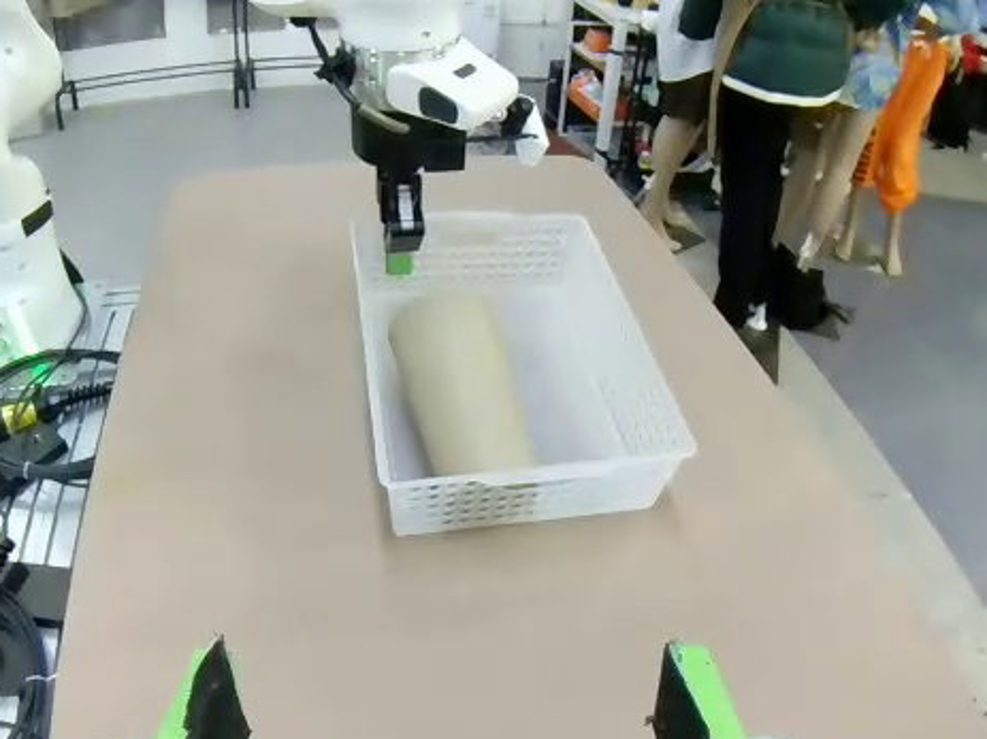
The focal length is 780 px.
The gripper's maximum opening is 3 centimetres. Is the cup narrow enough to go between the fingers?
no
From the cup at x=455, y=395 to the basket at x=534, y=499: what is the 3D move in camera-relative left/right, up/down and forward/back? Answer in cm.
5.2 centimetres to the right, 6.9 centimetres down, 0.2 centimetres back
